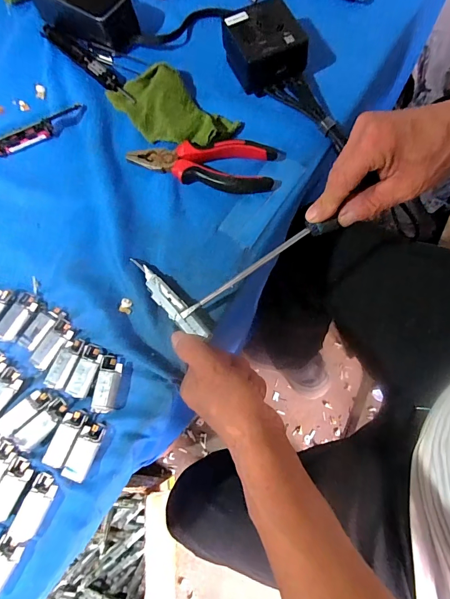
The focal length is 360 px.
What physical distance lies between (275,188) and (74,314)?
0.240 m

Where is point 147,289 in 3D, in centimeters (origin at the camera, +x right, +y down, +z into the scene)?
(-7.2, -1.0, 35.1)

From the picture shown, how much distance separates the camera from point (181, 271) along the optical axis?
14.44 inches

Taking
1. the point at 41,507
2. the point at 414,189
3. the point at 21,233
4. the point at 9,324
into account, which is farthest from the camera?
the point at 21,233

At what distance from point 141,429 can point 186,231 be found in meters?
0.197

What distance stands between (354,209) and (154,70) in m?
0.294

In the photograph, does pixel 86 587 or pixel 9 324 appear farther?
pixel 86 587

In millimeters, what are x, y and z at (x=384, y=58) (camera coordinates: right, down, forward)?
(208, -313, 444)

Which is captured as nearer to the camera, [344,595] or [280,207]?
[344,595]

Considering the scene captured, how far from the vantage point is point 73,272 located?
1.236 feet

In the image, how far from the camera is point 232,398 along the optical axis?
0.282 metres

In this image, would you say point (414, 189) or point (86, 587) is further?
point (86, 587)

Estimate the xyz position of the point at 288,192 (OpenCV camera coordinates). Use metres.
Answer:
(0.069, -0.116, 0.379)

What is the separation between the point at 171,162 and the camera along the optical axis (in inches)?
15.21

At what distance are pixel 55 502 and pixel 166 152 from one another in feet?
1.131

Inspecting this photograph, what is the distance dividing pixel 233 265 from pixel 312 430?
2.251 feet

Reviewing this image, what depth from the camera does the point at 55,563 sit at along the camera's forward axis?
0.309 metres

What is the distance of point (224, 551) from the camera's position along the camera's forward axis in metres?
0.432

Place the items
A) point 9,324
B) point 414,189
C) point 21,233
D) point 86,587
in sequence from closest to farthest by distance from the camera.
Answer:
point 414,189 < point 9,324 < point 21,233 < point 86,587

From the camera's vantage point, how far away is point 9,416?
33.5 centimetres

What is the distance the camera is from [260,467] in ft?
0.845

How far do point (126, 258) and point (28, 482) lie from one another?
0.213 m

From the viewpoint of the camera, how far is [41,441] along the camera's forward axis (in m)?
0.330
